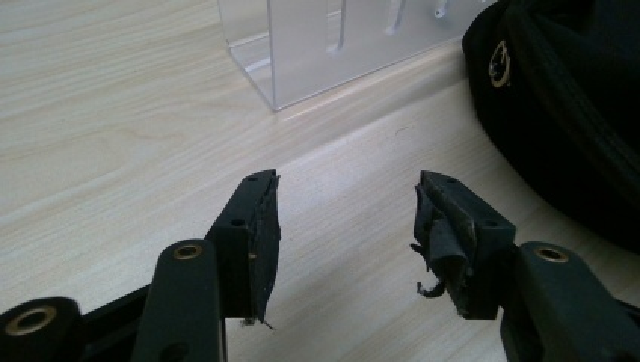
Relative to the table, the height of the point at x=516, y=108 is 2.4 cm.
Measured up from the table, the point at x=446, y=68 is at 0.0 cm.
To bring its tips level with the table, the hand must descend 3.8 cm.
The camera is 13.7 cm above the table.
